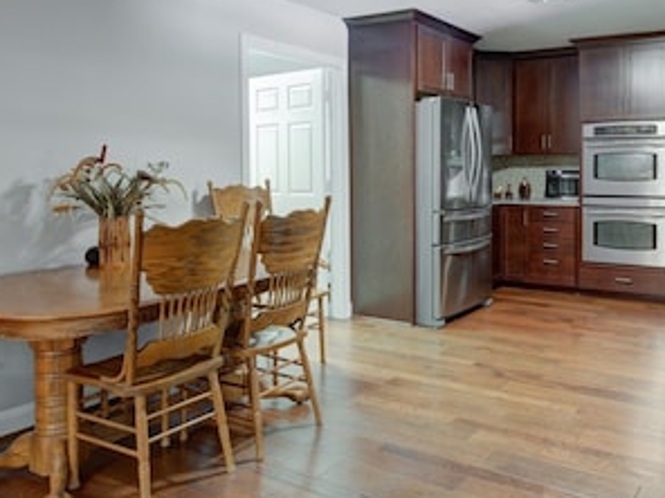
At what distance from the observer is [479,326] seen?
4517 millimetres

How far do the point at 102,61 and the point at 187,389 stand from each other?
1722mm

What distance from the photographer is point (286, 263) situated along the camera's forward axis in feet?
8.88

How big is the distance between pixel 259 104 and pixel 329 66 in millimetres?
819

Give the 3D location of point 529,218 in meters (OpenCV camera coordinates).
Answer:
(1.89, -0.29, 5.58)

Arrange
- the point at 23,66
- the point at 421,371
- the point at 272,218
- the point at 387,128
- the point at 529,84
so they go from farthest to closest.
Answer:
the point at 529,84
the point at 387,128
the point at 421,371
the point at 23,66
the point at 272,218

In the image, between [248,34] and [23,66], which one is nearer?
[23,66]

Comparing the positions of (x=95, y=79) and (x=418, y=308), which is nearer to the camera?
(x=95, y=79)

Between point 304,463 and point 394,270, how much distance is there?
2.21 m

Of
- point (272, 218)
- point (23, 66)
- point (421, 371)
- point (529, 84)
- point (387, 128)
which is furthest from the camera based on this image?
point (529, 84)

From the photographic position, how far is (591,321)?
4.47 meters

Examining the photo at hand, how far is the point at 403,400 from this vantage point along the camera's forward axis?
10.5 feet

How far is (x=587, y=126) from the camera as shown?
513 cm

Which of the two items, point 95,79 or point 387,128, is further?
point 387,128

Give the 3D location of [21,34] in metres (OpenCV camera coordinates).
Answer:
(-1.38, -1.00, 3.05)

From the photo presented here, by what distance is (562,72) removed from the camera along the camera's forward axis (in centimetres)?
549

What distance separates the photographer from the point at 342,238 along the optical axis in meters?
4.86

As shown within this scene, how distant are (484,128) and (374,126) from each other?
93cm

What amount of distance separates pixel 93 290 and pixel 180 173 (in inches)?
49.1

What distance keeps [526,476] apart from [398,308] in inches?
92.5

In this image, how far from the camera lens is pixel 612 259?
5064mm

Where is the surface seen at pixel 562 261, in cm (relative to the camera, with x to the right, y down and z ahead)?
(214, 12, 539)

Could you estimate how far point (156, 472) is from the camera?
8.90 ft
